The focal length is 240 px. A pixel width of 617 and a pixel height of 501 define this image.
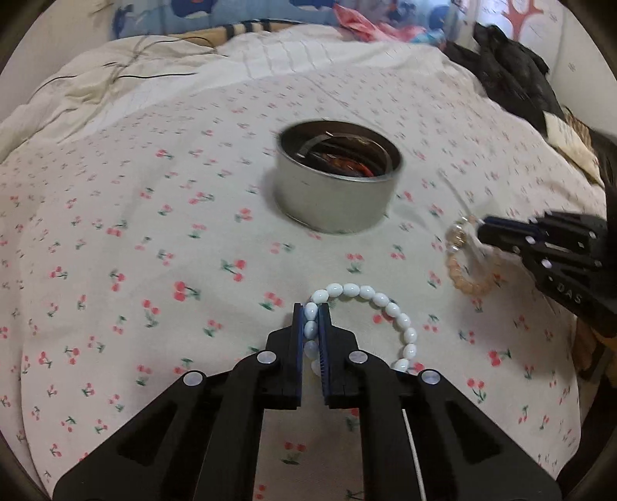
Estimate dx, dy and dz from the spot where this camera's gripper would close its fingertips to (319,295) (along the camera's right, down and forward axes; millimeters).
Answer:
(7, -10, 3)

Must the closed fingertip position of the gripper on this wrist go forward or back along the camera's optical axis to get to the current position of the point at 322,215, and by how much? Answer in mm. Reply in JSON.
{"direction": "forward", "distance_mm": 30}

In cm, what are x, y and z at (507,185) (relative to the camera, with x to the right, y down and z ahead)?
(26.7, -8.8, 22.4)

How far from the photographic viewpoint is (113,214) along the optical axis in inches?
6.15

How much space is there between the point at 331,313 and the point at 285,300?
2.8cm

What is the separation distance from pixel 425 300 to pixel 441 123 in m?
0.29

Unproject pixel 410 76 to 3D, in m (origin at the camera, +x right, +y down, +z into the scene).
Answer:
(0.253, -0.432, 0.427)

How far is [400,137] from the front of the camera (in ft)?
0.83

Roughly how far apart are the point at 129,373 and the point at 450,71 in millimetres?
1041

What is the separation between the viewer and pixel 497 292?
143 mm

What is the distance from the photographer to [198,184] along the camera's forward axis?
186mm

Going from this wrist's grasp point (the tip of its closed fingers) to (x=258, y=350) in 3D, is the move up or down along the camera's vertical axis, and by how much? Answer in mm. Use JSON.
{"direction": "down", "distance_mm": 19}

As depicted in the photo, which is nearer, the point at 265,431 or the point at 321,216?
the point at 265,431

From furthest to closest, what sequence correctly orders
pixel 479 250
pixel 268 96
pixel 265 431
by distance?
pixel 268 96 > pixel 479 250 > pixel 265 431

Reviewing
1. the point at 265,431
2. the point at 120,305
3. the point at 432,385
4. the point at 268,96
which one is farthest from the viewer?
the point at 268,96

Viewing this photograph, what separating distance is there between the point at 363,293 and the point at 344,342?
53mm

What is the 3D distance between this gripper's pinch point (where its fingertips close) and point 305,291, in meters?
0.01

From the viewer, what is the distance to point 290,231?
165 millimetres

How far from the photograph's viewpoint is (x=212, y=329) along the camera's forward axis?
0.411 feet

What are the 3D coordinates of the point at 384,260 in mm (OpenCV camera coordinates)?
(52, 6, 154)

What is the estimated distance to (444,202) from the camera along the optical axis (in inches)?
7.54

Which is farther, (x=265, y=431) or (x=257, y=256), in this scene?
(x=257, y=256)

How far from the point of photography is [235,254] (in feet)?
0.49

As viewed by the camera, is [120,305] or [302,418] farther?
[120,305]

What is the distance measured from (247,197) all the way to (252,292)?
8.1 centimetres

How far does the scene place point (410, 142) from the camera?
0.24 m

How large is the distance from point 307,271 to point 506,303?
0.16 m
